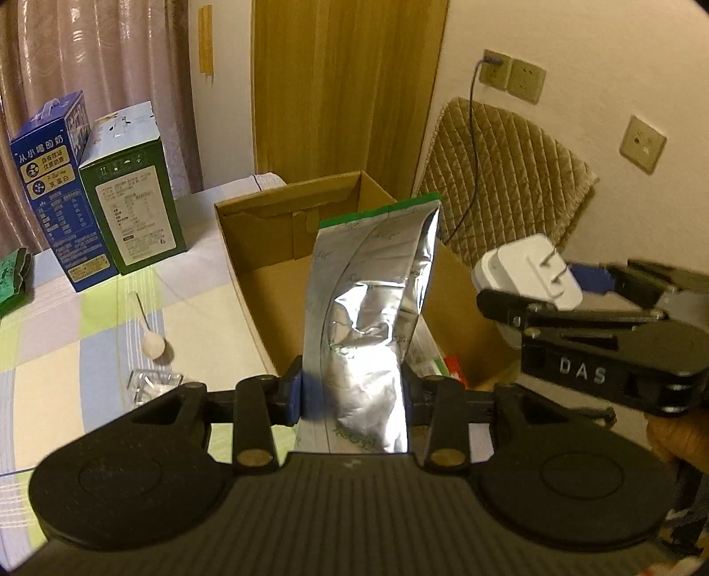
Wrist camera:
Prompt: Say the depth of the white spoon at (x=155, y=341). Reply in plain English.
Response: Roughly 36.9 centimetres.

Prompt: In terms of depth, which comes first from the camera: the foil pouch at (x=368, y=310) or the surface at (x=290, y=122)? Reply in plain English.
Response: Should be the foil pouch at (x=368, y=310).

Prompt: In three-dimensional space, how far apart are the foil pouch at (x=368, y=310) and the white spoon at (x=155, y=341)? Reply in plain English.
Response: roughly 36.5 centimetres

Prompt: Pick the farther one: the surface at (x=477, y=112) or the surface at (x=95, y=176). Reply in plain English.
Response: The surface at (x=477, y=112) is further.

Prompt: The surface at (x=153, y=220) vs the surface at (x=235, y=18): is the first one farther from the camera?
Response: no

